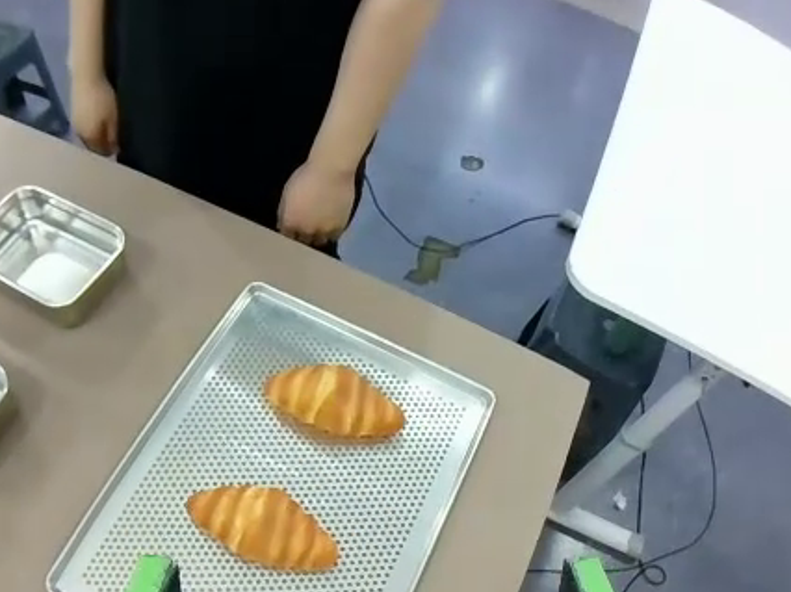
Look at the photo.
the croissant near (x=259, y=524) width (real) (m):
0.072
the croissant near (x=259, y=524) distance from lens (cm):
58.2
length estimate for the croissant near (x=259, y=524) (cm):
12.3
